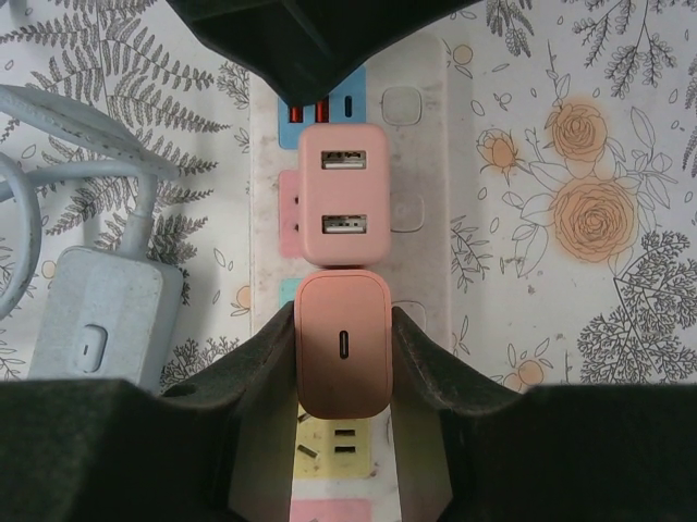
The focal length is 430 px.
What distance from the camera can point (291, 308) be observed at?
13.9 centimetres

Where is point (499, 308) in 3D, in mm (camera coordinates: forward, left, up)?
(199, -69, -23)

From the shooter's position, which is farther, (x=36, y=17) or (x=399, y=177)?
(x=36, y=17)

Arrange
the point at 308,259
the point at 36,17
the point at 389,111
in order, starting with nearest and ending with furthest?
the point at 308,259 < the point at 389,111 < the point at 36,17

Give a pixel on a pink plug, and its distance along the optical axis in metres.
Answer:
[343, 348], 0.121 metres

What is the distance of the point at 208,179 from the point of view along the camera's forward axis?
0.196m

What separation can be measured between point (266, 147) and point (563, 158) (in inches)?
5.40

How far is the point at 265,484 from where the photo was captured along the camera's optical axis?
8.6 centimetres

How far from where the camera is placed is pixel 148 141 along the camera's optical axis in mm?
195

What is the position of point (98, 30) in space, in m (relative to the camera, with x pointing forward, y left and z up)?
(0.195, 0.116, 0.105)

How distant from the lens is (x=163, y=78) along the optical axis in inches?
7.69

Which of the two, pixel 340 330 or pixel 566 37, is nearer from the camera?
pixel 340 330

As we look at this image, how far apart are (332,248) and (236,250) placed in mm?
92

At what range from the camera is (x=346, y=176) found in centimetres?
11.7

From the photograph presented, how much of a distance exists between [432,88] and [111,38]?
14.9 centimetres

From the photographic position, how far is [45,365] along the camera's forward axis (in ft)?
0.548

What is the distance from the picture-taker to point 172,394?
7.3cm

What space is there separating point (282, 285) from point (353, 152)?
6.5cm

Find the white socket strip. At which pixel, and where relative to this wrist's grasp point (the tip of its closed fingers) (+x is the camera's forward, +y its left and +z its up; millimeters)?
(419,163), offset (18, -29, 57)
